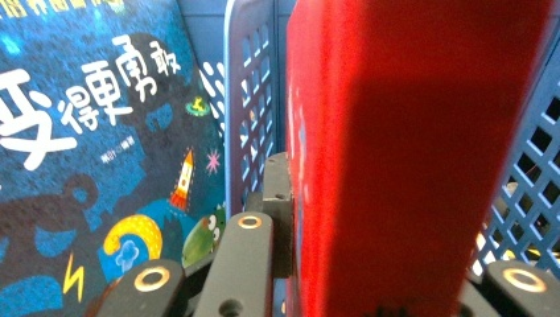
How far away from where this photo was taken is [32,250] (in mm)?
111

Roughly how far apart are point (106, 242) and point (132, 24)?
0.383 feet

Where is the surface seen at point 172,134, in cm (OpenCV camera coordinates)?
(-6.9, -1.6, 18.6)

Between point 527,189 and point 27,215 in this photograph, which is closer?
point 27,215

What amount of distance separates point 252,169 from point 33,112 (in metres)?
0.103

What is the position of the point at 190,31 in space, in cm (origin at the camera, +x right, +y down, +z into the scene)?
(-6.2, -9.0, 20.2)

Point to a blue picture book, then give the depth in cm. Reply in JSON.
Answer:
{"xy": [99, 152], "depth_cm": 13.8}

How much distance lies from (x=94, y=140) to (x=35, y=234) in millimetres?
46

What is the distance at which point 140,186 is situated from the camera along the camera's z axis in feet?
0.530

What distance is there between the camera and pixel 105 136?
5.53 inches

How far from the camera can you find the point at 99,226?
138 millimetres

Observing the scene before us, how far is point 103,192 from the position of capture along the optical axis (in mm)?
140

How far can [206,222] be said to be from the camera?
224mm

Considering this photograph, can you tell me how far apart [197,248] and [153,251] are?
0.046 meters

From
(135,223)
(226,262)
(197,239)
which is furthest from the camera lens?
(197,239)

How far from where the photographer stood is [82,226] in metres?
0.130

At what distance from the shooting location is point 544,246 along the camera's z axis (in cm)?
15.5

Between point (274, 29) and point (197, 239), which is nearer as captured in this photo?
point (274, 29)
